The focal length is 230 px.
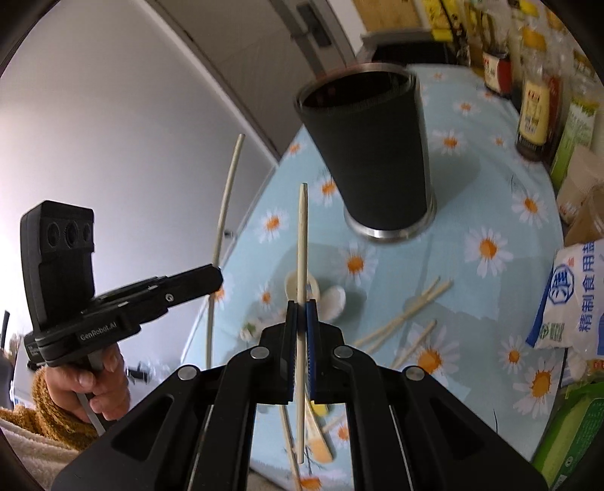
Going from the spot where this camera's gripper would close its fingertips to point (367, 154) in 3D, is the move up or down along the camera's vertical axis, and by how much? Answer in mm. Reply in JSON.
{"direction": "up", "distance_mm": 109}

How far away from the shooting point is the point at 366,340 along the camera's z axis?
0.208 m

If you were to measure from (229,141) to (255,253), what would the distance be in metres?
1.456

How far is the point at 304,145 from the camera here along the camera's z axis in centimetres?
41.9

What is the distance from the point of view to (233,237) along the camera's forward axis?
1.664 meters

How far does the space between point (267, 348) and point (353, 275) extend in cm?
18.3

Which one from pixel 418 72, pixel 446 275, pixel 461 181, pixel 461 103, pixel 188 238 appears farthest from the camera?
pixel 188 238

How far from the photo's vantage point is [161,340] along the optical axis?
3.931 ft

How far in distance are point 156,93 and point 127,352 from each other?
153.8cm

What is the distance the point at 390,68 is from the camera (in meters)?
0.151

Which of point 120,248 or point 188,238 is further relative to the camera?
point 188,238

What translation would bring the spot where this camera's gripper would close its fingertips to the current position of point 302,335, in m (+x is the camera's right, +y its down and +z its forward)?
(0.001, 0.007, -0.015)

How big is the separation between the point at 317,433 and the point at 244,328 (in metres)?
0.150

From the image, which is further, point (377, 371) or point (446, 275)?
point (446, 275)

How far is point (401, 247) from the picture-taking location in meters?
0.238

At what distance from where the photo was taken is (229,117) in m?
1.421

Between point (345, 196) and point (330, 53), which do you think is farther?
point (330, 53)

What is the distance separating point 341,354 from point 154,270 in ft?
4.642

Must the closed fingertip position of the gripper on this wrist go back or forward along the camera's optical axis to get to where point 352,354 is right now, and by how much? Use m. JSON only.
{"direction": "back", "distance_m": 0.052}

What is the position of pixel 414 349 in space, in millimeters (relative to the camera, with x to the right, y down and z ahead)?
(107, 91, 183)

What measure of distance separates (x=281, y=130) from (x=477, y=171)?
1.529 metres

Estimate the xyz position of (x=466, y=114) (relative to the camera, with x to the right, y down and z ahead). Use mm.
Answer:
(299, -244, 280)

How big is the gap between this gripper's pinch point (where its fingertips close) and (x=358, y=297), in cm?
12.3

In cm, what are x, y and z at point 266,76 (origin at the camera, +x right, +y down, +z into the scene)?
(-20.1, -105.8, 110.7)

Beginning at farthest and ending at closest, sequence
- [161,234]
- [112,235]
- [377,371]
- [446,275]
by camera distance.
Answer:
[161,234] → [112,235] → [446,275] → [377,371]

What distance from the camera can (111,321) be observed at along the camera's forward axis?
0.294 feet

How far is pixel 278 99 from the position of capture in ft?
4.110
